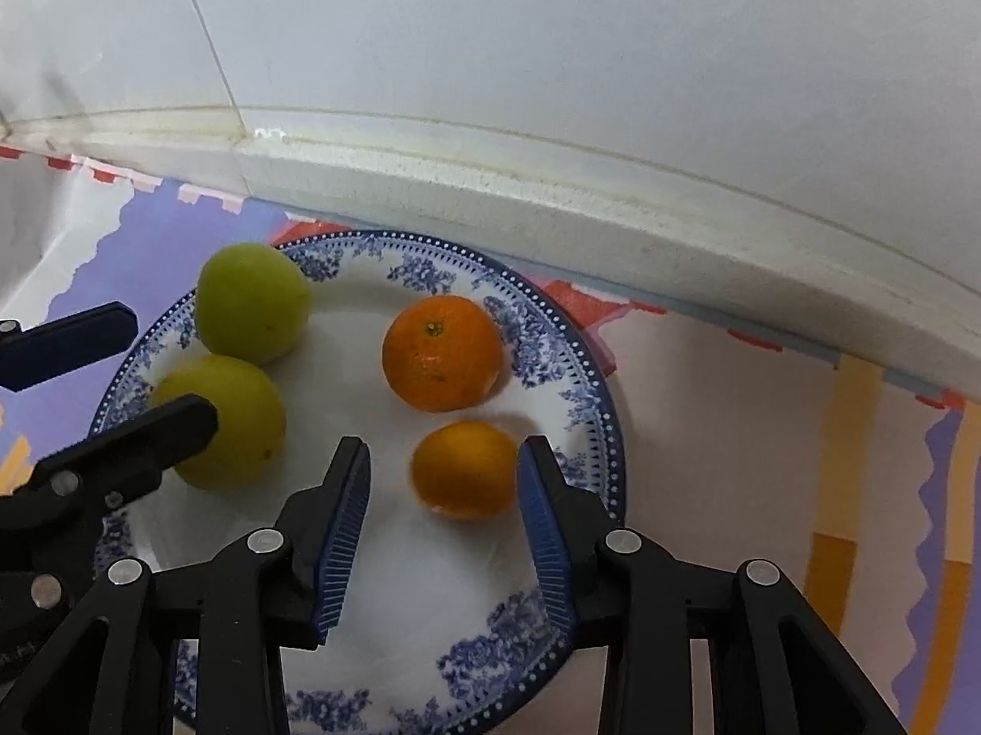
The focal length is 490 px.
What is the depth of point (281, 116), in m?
0.221
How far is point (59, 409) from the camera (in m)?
0.198
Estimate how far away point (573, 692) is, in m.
0.114
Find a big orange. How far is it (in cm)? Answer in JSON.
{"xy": [442, 347], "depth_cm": 15.7}
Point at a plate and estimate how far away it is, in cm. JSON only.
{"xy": [442, 642], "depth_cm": 12.5}
